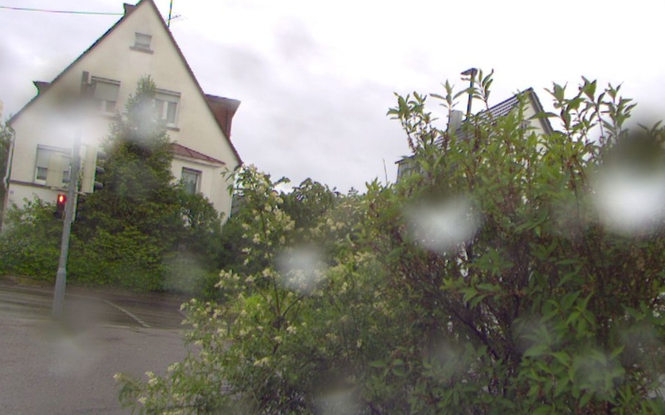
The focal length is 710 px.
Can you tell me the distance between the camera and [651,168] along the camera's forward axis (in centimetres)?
197

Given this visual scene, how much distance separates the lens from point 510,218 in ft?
7.16

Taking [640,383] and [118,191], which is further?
[118,191]

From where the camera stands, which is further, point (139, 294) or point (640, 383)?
point (139, 294)

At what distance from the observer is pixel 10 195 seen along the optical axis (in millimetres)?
26786

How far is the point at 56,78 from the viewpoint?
27436mm

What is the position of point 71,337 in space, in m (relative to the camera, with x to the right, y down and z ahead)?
(-3.72, 1.79, 10.12)

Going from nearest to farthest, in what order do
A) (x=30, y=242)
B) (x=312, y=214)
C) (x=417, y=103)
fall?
(x=417, y=103), (x=30, y=242), (x=312, y=214)

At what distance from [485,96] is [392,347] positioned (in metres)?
1.21

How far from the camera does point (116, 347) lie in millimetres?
9522

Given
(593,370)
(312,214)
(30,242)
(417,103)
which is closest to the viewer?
(593,370)

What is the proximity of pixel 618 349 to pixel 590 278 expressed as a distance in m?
0.22

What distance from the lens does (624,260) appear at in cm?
205

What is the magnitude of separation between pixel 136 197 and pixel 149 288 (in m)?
3.10

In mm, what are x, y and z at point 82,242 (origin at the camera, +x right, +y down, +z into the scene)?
(-8686, 1204, 25015)

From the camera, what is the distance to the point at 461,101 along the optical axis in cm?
256

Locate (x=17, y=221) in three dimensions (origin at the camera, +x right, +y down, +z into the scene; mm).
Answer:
(-10854, 502, 24980)

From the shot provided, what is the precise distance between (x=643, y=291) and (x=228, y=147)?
89.5 ft

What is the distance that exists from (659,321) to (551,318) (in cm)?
29

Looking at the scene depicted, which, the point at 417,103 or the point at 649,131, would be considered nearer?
the point at 649,131

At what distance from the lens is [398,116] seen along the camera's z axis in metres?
2.54

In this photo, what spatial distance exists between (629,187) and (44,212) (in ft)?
82.3

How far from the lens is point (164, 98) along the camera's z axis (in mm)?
28626
